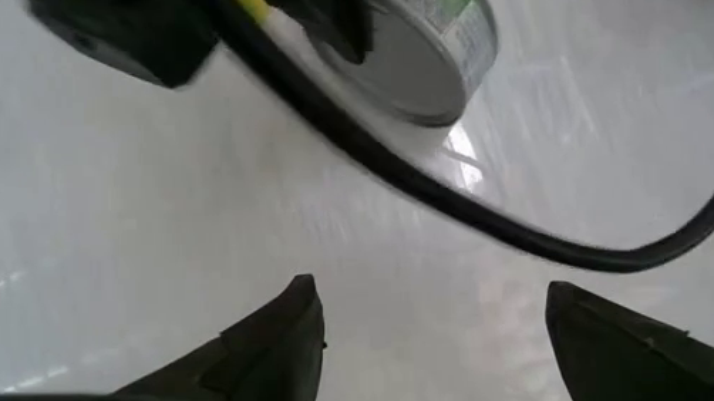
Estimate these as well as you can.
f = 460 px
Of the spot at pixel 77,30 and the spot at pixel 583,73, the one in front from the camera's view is the spot at pixel 77,30.
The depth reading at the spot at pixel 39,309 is 24.5 centimetres.
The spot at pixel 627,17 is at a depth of 25.0 centimetres.
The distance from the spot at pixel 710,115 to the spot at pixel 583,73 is 7.7 centimetres.
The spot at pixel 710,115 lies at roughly 24.3 centimetres from the camera.
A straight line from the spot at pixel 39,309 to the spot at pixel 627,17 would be 35.5 centimetres long.
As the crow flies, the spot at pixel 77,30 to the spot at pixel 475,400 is 22.7 centimetres.
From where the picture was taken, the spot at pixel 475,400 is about 23.3 centimetres away.
